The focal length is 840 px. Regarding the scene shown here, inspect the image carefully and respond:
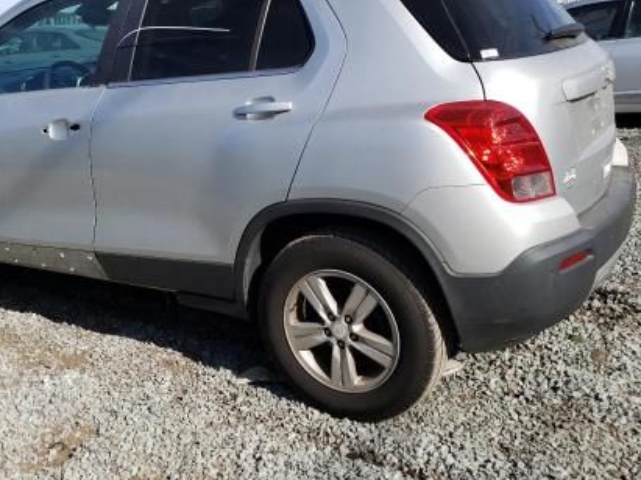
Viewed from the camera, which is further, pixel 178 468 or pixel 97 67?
pixel 97 67

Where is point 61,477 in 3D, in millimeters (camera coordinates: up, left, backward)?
(-886, 966, -3118)

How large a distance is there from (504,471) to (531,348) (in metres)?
1.05

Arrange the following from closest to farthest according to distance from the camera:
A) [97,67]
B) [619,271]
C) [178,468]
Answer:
[178,468]
[97,67]
[619,271]

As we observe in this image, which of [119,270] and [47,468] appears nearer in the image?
[47,468]

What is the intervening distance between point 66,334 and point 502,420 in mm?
2333

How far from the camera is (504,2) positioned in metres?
3.39

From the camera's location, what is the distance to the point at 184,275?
370 centimetres

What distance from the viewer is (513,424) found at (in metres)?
3.37

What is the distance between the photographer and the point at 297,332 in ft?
11.3

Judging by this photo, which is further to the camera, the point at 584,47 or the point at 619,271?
the point at 619,271

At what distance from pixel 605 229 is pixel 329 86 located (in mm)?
1217

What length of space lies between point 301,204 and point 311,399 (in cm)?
85

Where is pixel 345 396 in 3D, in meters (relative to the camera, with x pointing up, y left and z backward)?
(-0.63, -0.10, -3.41)

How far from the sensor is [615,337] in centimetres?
406

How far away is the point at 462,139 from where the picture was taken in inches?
116

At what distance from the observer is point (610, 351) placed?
12.9 feet

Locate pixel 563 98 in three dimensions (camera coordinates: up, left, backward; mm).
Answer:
(530, -909, -3186)

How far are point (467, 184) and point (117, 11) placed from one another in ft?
6.29

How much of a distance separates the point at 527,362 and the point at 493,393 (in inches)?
13.3

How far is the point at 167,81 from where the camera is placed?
362cm

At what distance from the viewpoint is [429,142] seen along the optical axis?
117 inches

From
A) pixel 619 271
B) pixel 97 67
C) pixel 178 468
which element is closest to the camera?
pixel 178 468
